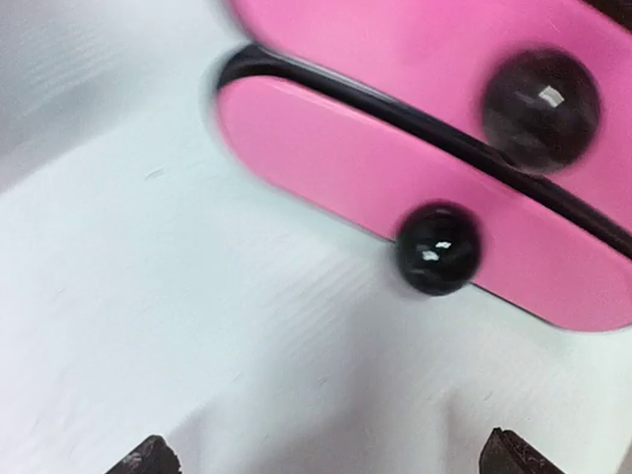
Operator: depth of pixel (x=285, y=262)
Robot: I'd say 16 centimetres.
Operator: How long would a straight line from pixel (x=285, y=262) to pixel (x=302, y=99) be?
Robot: It's about 6 centimetres.
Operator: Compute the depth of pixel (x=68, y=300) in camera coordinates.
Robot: The depth is 13 centimetres.
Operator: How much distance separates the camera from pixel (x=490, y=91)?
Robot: Approximately 8 centimetres.
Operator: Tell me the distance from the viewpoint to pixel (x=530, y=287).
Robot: Maybe 14 centimetres.
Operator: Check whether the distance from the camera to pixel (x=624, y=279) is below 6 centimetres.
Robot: No.
